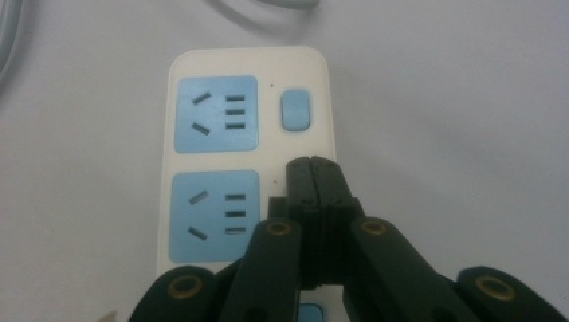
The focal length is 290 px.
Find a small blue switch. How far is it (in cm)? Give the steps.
Pixel: (297, 109)
Edges: (282, 110), (309, 109)
Span in pixels = √((309 − 282)² + (110 − 109)²) = 27 px
True span ≈ 1.1 cm
Distance from the camera = focal length × true span / span in pixels = 290 × 1.1 / 27 = 11.8 cm
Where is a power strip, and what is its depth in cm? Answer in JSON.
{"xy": [248, 61], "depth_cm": 12.8}
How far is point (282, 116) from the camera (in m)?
0.12
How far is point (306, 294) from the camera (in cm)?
8.7
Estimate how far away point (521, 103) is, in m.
0.16
